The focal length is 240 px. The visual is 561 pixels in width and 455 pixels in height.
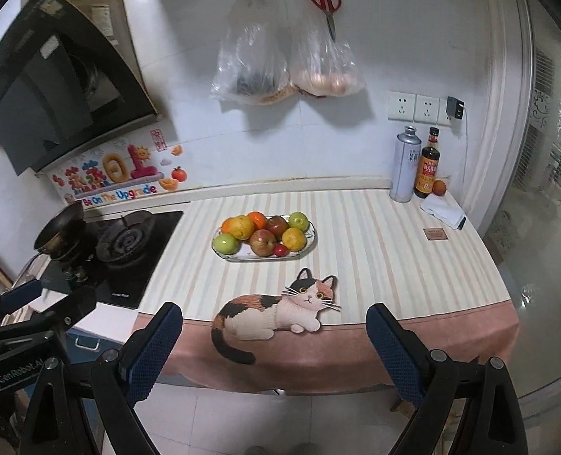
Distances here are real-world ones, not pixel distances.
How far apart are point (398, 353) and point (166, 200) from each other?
932 mm

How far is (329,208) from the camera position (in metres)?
0.725

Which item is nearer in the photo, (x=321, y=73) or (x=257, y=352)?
(x=257, y=352)

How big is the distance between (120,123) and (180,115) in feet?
0.640

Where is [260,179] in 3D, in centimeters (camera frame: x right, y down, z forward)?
(-6.8, -16.5, 79.9)

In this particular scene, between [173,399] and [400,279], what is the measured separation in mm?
1247

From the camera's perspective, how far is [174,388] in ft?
3.214

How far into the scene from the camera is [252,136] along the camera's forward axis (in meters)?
0.691

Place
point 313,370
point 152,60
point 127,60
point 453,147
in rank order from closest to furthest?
1. point 313,370
2. point 127,60
3. point 152,60
4. point 453,147

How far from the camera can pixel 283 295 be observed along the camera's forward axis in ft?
1.698

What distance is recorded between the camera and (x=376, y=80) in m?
0.535

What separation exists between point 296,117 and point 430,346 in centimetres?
67.2

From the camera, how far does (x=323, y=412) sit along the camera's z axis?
85.3 centimetres

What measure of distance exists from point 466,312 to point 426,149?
490 millimetres

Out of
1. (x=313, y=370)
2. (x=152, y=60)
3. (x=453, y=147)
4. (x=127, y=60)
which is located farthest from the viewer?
(x=453, y=147)

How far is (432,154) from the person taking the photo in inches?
23.84

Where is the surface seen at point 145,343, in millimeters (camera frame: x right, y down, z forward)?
(-53, 45, 75)

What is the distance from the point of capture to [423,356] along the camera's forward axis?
68 mm

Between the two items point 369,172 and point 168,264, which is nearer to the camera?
point 168,264

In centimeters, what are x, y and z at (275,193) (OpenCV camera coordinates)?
(-1.6, -11.8, 81.8)

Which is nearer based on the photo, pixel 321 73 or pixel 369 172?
pixel 321 73

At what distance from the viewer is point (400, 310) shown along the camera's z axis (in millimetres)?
443

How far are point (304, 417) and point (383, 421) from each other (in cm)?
38.7
